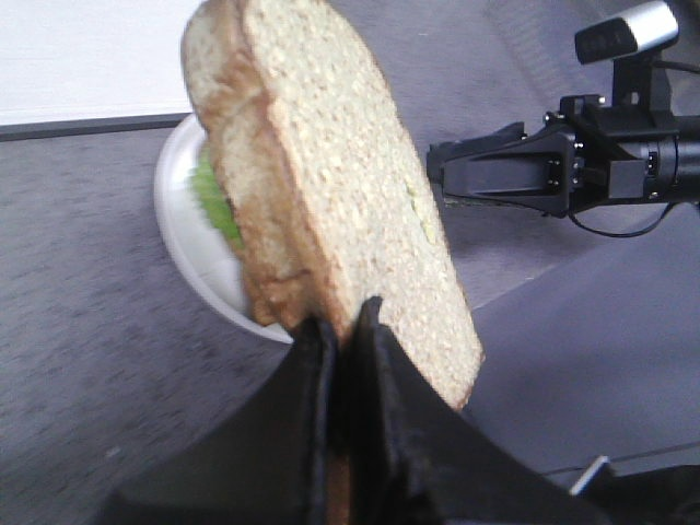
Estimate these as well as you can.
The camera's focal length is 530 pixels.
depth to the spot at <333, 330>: 4.6 inches
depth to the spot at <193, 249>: 12.5 inches
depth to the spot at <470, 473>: 2.6 inches
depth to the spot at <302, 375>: 3.7 inches
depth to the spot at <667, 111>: 13.2 inches
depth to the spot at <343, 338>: 4.7 inches
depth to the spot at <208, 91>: 4.6 inches
